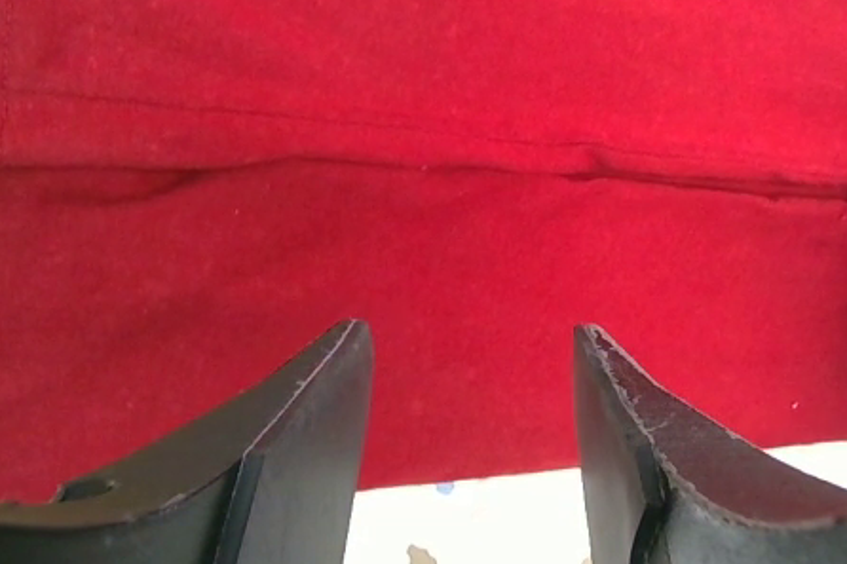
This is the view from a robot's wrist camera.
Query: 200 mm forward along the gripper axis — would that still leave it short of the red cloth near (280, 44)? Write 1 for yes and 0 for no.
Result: 0
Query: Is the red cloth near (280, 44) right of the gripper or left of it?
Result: left
